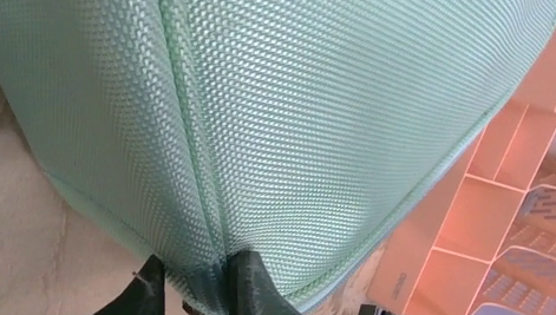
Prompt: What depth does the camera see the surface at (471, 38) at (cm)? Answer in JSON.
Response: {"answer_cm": 18.8}

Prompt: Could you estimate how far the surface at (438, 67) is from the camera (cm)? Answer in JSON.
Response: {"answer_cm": 17.9}

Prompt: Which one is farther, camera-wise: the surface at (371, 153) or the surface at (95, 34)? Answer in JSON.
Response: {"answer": "surface at (371, 153)"}

